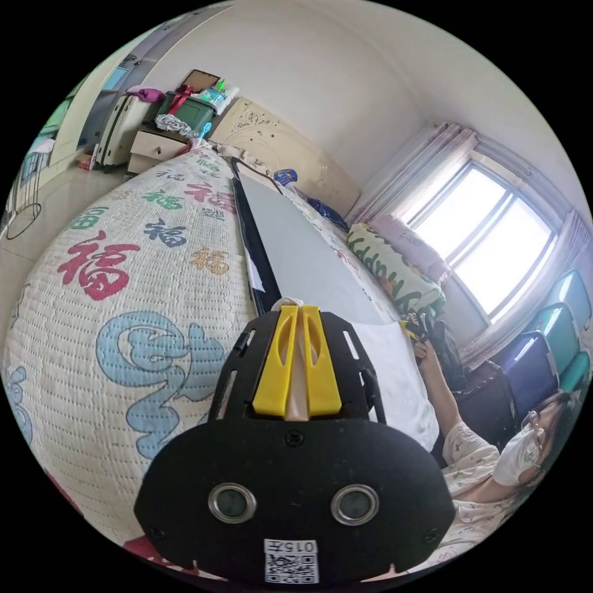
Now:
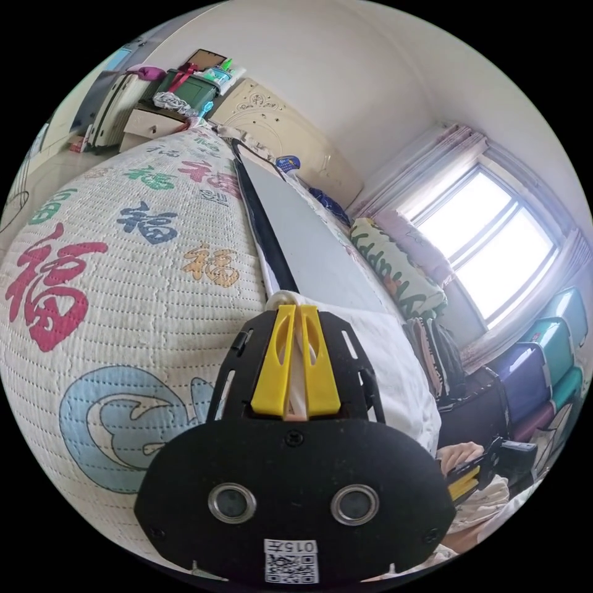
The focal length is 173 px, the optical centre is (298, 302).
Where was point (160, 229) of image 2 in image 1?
[174, 238]
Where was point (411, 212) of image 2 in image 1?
[408, 214]
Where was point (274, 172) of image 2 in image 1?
[272, 186]
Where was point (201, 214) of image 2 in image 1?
[203, 227]
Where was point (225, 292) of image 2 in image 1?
[218, 278]
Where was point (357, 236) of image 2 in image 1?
[353, 241]
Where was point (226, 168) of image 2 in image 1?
[225, 188]
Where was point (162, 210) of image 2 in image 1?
[174, 225]
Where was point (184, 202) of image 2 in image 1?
[190, 219]
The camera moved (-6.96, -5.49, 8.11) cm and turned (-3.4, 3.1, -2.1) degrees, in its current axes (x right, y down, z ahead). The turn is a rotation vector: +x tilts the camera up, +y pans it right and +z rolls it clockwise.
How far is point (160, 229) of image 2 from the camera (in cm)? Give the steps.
In image 1: (174, 238)
Lens distortion: too large to triangulate
Depth by eye ≈ 18.3 cm
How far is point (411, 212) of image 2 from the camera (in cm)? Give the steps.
In image 1: (408, 214)
Lens distortion: too large to triangulate
Depth by eye ≈ 185.4 cm
